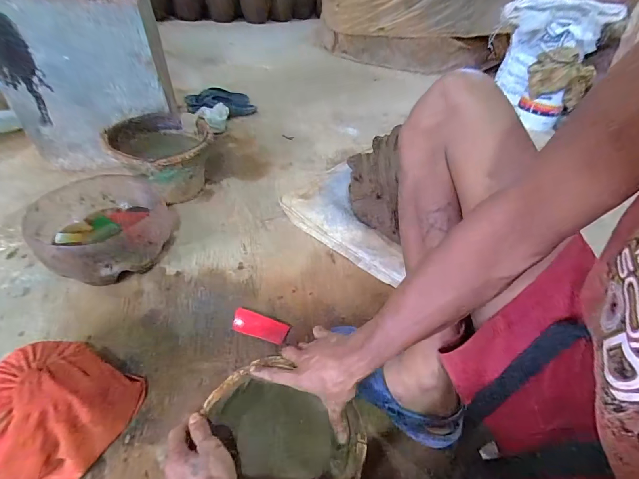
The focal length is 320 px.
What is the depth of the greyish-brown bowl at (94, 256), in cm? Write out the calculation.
Endpoints: (21, 229), (176, 229)
True size ≈ 33.3 cm
Size in the image = 176 - 21 = 155 px
Depth = focal length × true size / size in the image = 320 × 33.3 / 155 = 68.7 cm
